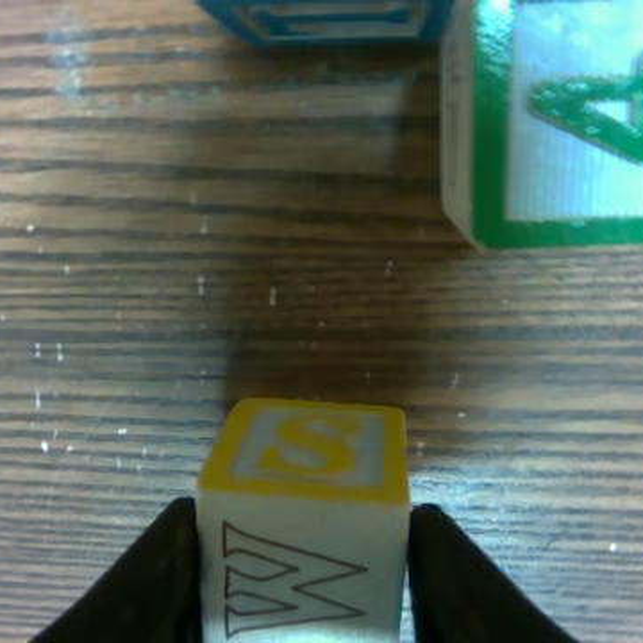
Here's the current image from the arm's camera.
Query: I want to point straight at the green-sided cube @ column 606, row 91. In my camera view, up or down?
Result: up
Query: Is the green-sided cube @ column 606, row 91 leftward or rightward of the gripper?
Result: right
